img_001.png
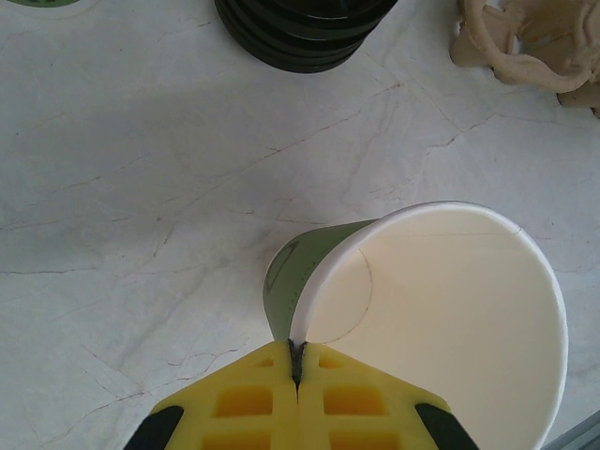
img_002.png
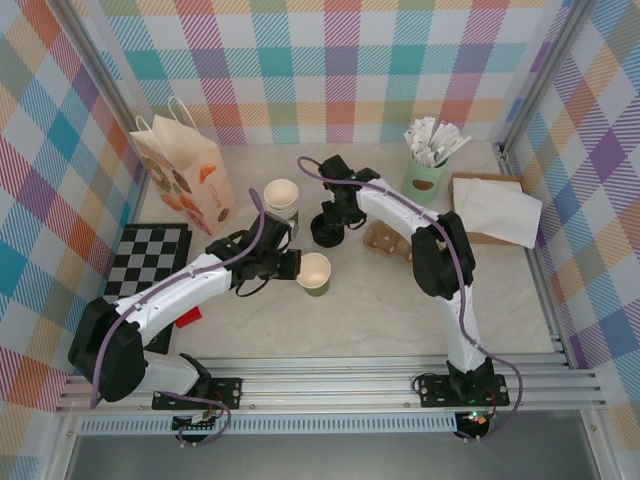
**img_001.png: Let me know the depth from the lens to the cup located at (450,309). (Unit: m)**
0.148 m or so.

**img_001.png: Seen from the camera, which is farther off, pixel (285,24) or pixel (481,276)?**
The more distant is pixel (285,24).

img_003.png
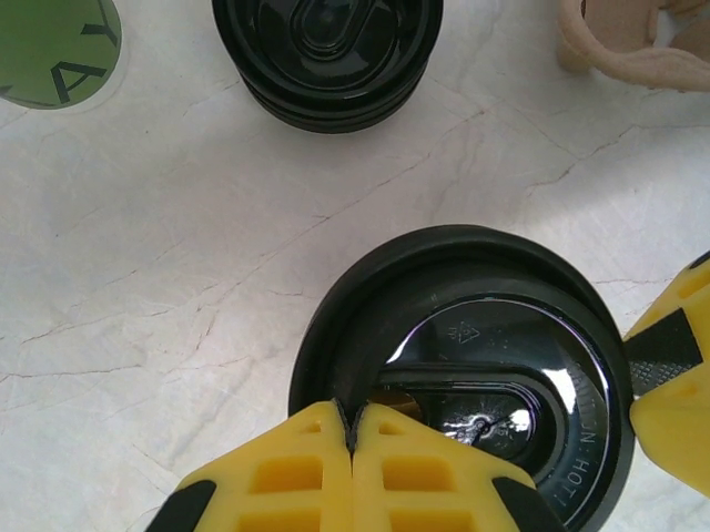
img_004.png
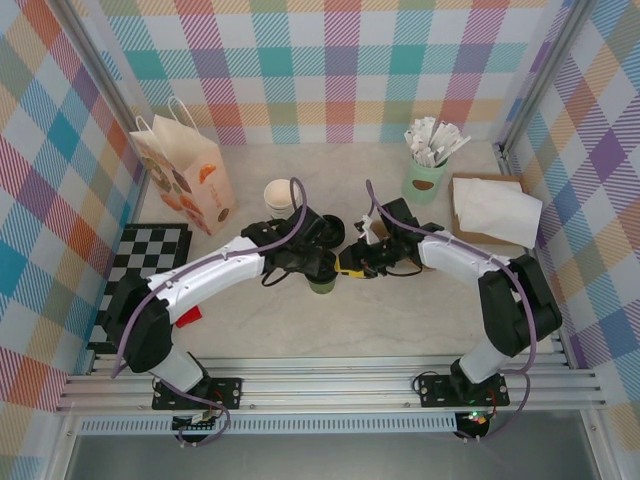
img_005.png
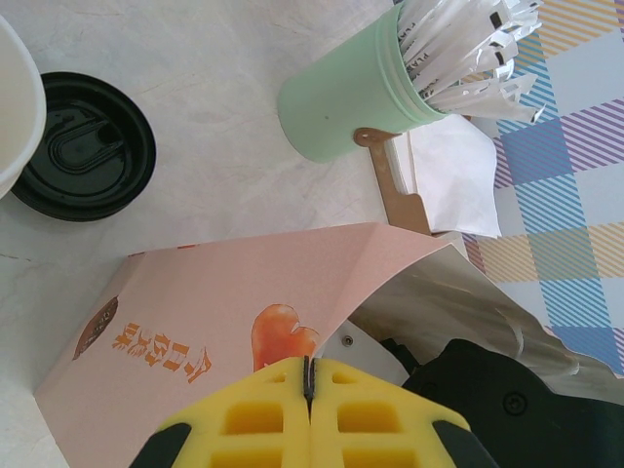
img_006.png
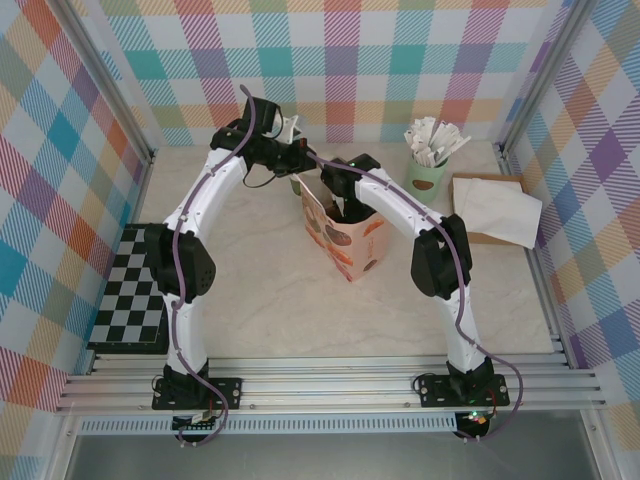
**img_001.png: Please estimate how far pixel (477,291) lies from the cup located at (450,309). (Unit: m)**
About 0.017 m, straight-line.

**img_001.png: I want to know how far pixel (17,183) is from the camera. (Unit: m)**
Depth: 0.172 m.

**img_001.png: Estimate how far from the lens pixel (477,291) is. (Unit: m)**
It's 0.135 m away.

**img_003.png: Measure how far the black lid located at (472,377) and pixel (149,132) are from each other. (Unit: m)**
That's roughly 0.190 m.

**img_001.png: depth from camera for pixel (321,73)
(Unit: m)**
Depth: 0.224 m.

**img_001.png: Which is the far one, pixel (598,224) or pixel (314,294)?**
pixel (598,224)

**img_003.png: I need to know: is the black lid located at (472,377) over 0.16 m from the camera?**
no

